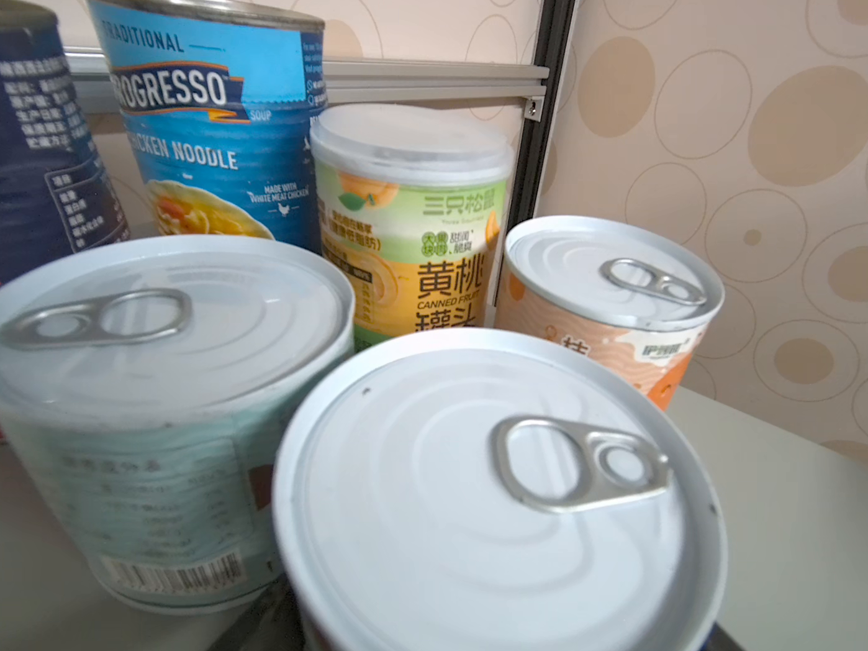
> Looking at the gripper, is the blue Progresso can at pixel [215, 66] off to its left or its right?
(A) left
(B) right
A
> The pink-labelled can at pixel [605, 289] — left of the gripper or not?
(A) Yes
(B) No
B
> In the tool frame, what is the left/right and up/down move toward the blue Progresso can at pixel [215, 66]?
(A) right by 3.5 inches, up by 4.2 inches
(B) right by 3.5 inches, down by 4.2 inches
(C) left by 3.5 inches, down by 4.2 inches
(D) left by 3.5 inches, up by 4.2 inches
D
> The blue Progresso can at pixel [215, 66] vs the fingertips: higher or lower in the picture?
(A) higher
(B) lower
A
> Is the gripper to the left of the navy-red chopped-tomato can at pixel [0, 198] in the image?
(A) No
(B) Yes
A
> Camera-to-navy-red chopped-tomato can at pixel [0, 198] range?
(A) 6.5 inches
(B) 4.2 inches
B
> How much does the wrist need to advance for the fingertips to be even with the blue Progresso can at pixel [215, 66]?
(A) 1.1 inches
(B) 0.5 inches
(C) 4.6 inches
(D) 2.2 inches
C
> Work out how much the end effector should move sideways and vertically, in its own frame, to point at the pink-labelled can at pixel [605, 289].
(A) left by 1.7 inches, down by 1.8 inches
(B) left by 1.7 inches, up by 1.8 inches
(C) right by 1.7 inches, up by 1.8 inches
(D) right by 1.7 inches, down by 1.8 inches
C
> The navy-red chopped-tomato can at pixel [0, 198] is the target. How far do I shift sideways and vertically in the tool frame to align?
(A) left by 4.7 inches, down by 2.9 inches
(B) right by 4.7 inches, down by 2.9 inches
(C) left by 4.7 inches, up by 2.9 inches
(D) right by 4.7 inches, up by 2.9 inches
C
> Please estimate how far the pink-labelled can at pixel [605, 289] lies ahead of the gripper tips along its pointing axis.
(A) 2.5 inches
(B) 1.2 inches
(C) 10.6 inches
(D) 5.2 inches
A
